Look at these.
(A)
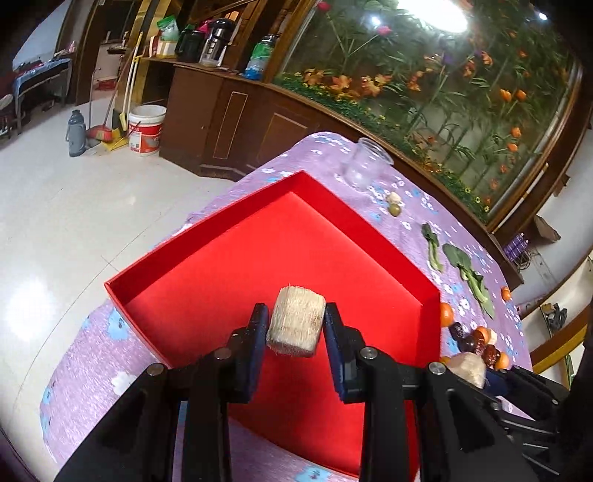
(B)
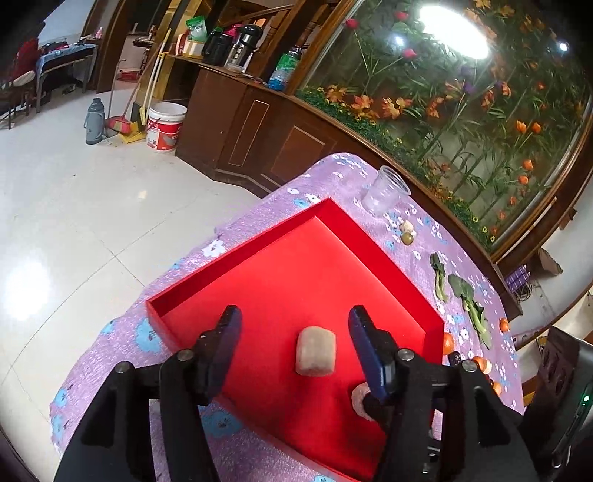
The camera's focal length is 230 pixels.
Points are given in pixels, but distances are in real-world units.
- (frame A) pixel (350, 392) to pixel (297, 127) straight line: 139.6 cm
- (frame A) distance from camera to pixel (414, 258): 33.4 cm
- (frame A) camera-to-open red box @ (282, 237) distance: 21.8 cm
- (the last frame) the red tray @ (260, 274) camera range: 19.0 cm
